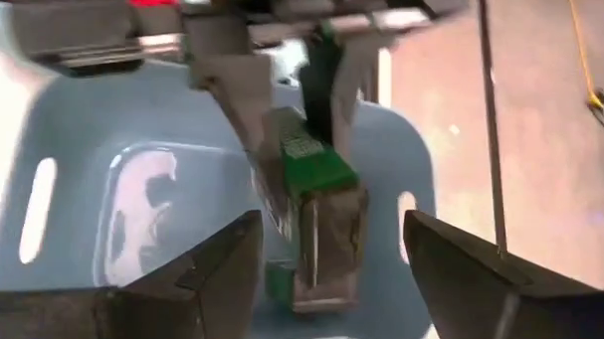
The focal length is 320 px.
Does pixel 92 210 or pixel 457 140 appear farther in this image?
pixel 457 140

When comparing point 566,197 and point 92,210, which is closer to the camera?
point 92,210

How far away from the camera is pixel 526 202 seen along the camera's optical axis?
1706 mm

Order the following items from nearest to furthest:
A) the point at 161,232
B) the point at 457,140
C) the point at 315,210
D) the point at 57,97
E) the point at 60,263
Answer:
1. the point at 315,210
2. the point at 57,97
3. the point at 60,263
4. the point at 161,232
5. the point at 457,140

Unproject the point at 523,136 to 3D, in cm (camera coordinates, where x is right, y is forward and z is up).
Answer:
(125.3, 180.2, 18.6)

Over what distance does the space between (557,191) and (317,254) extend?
2.228m

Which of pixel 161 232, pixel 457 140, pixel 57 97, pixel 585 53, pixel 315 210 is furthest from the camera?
pixel 585 53

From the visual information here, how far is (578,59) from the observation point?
2.190 metres

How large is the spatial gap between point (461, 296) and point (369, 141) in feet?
0.697

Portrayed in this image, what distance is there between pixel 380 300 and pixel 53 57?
0.862ft

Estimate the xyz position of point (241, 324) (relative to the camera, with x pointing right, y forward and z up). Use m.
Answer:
(-0.016, 0.083, -0.040)

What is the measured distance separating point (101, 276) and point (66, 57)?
0.225 meters

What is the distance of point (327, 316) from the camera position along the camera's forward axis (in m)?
0.270

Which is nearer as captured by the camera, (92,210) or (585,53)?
(92,210)

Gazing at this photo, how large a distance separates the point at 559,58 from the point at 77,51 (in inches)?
108.83

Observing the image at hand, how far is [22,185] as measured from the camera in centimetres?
17.0

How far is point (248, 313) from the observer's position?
9.0cm

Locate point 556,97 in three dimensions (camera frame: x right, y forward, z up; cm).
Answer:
(159.9, 199.7, 45.0)

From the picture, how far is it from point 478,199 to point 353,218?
1669mm

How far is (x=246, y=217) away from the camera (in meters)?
0.100

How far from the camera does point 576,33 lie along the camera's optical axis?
2.215 meters

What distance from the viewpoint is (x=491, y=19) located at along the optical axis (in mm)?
1908

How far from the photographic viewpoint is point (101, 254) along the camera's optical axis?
272mm
